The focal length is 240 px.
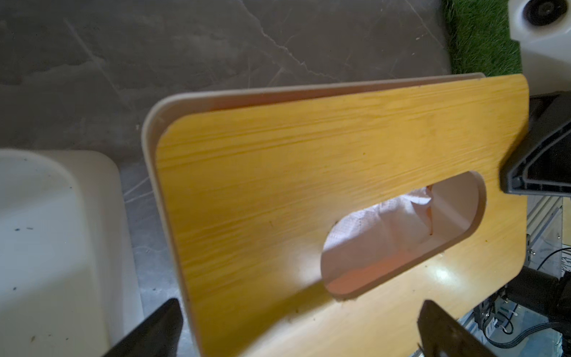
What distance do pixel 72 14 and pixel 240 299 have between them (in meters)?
0.163

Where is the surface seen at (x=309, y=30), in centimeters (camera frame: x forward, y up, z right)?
(19.7, 11.4, 2.0)

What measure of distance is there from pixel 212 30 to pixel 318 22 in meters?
0.089

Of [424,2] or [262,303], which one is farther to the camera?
[424,2]

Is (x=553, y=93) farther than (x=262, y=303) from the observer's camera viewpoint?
Yes

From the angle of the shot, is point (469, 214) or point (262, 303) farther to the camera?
point (469, 214)

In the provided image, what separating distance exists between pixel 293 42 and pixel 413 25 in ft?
0.501

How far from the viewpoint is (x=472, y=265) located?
13.9cm

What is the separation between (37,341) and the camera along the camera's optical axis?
0.143 metres

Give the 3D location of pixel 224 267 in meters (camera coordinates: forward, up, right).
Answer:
(0.082, -0.027, -0.020)

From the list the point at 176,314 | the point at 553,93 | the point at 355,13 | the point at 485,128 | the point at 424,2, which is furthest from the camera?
the point at 424,2

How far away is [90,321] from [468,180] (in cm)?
24.1

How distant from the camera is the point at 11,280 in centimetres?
13.5

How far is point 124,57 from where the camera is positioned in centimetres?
14.5

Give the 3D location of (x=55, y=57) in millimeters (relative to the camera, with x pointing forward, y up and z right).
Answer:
(133, 60, -121)

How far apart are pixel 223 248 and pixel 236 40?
0.146 m

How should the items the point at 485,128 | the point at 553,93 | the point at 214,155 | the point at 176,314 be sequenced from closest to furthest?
the point at 214,155
the point at 176,314
the point at 485,128
the point at 553,93

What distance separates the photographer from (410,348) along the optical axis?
0.124m

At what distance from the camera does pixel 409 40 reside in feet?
0.823

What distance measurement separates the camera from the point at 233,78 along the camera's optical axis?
0.572 ft

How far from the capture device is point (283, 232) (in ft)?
0.290

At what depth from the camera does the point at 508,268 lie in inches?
6.17
